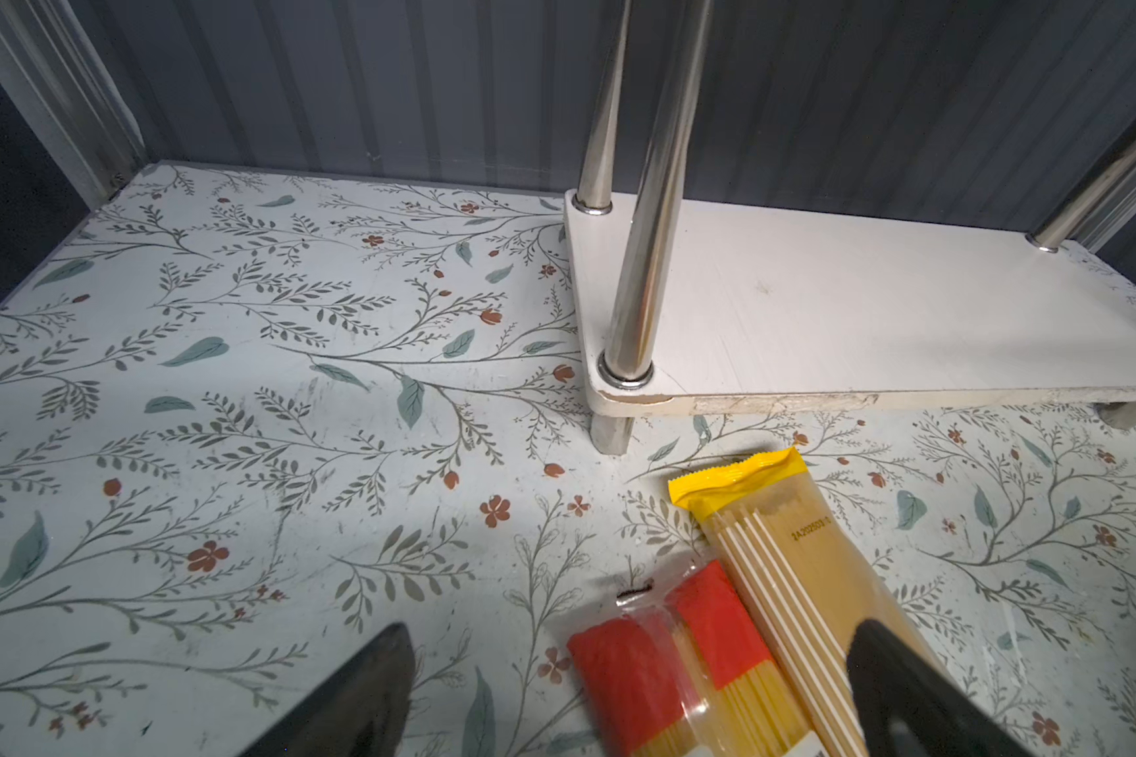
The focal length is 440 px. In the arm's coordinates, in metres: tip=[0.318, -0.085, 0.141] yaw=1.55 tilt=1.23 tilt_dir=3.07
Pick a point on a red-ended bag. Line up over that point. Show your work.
Red-ended bag: pixel (635, 674)
Where the gripper would land: (580, 747)
Offset right in the picture ≈ 0.019 m
Offset up in the picture ≈ 0.019 m
Picture right, in the arm's axes = (cos(yaw), sin(yaw)) = (cos(1.55), sin(1.55)) = (0.021, 1.000)
Picture up, in the arm's axes = (-sin(yaw), cos(yaw)) = (-1.000, 0.021)
Move = offset right × picture right + offset up × picture up = 0.019 × (0.021, 1.000) + 0.019 × (-1.000, 0.021) = (-0.019, 0.019) m
New position = tip + move = (0.318, -0.085) + (-0.019, 0.019) = (0.299, -0.066) m
Length of the move = √((-0.019)² + 0.019²) = 0.027 m
Lined up before moving (within 0.02 m)? 0.027 ≥ 0.02, so no
